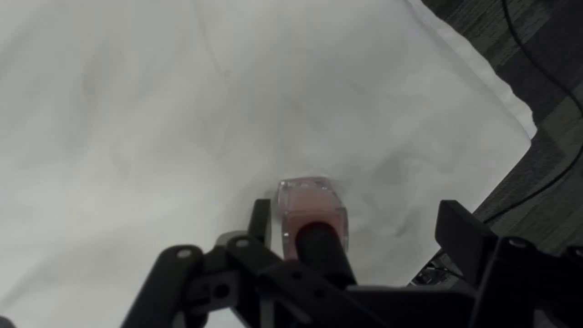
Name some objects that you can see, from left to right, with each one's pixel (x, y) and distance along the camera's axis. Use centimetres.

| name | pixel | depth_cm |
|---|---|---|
| white cloth | [130, 130] | 16.3 |
| clear pink plastic bottle | [300, 202] | 15.3 |

